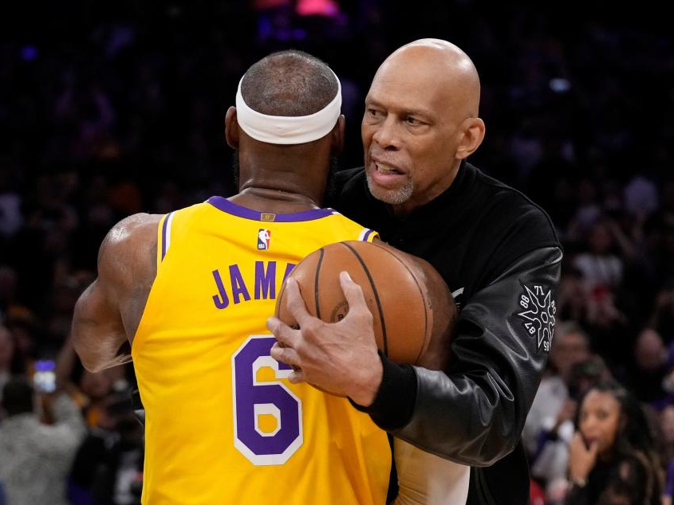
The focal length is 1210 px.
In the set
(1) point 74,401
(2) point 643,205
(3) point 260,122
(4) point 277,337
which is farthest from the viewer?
(2) point 643,205

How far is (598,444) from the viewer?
19.6 feet

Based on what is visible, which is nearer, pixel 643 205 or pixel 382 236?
pixel 382 236

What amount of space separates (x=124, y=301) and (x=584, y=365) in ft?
17.7

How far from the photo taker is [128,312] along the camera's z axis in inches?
114

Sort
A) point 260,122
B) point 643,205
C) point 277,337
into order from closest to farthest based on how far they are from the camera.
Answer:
point 277,337
point 260,122
point 643,205

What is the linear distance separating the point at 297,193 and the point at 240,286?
29cm

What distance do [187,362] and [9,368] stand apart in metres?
6.26

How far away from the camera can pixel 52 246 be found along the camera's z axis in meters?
9.99

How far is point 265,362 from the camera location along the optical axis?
276cm

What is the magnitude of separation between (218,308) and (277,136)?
443mm

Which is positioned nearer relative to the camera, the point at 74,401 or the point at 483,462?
the point at 483,462

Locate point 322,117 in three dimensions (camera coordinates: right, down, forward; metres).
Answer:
(-0.03, -0.33, 2.93)

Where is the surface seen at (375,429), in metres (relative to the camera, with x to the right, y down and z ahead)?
(0.09, 0.41, 2.82)

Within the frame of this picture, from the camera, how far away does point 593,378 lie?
7.54 metres

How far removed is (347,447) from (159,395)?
1.51 ft

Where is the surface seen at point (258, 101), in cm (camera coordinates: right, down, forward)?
(-19, -37, 294)

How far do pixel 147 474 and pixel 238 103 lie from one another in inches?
36.4

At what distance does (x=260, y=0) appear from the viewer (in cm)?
1310

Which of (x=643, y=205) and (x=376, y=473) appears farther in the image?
(x=643, y=205)

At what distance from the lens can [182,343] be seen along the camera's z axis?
281 centimetres

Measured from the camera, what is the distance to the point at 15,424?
7235 millimetres

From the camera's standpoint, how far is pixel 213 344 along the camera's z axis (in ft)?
9.13
